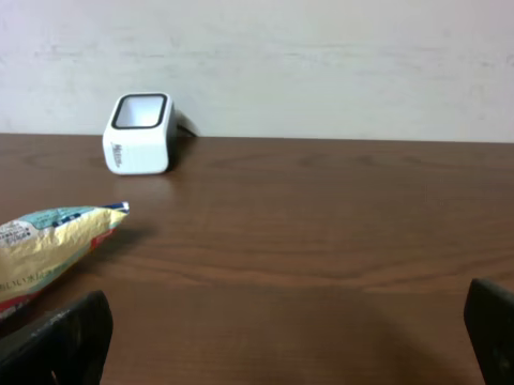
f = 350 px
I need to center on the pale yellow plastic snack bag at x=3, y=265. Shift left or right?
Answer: Left
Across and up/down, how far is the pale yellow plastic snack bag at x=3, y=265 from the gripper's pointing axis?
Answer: Left 202 millimetres, down 82 millimetres
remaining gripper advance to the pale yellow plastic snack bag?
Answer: About 131 millimetres
